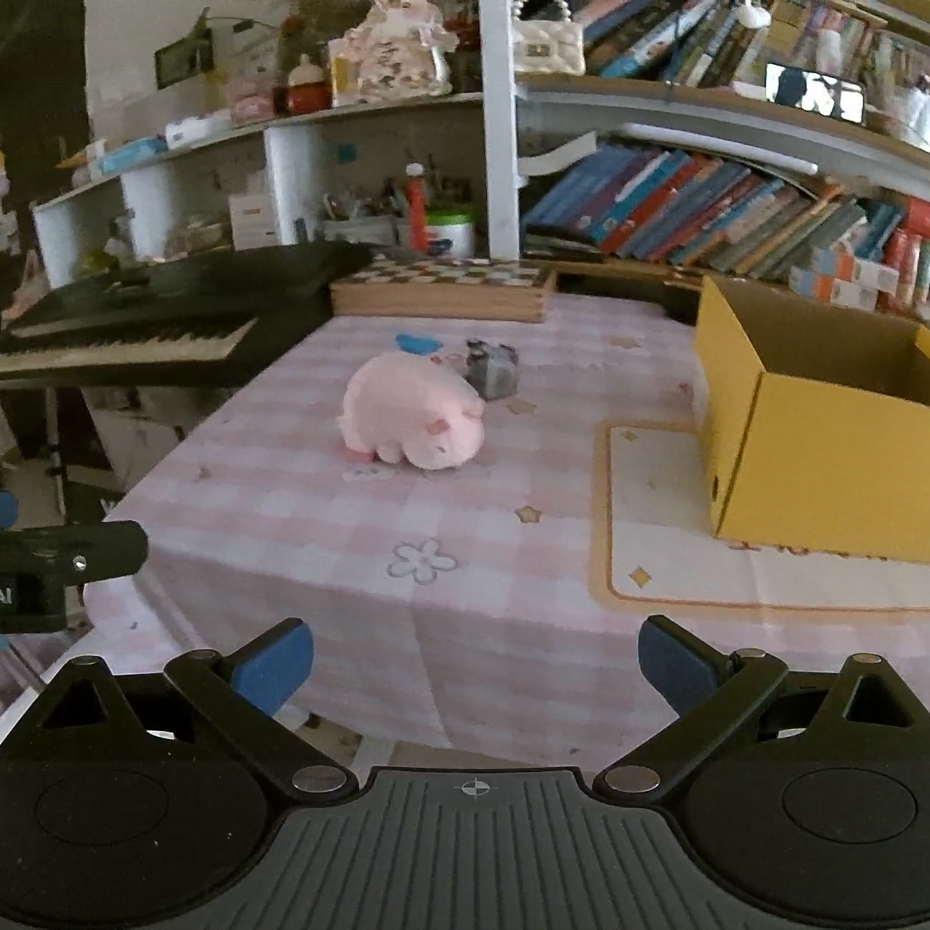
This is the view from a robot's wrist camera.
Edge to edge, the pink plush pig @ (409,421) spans 0.076 meters.
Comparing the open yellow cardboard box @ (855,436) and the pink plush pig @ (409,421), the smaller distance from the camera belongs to the open yellow cardboard box.
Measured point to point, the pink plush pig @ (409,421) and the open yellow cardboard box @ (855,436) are 0.283 meters apart.
